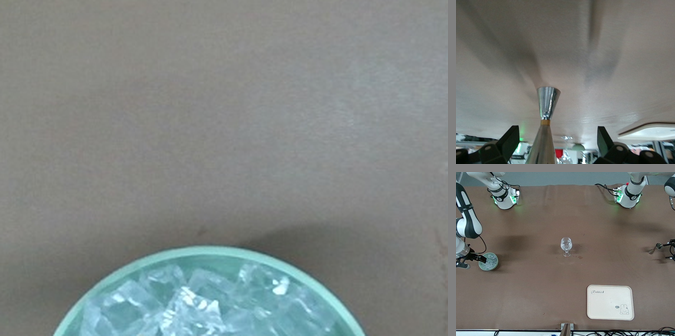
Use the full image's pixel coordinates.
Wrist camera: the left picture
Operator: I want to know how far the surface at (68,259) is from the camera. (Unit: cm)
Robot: 26.6
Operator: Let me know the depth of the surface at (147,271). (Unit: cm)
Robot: 21.3
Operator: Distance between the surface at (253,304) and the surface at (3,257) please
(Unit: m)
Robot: 0.126
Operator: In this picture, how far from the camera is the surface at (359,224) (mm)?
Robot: 250
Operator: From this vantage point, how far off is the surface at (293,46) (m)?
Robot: 0.256
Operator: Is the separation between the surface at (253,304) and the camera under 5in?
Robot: No.
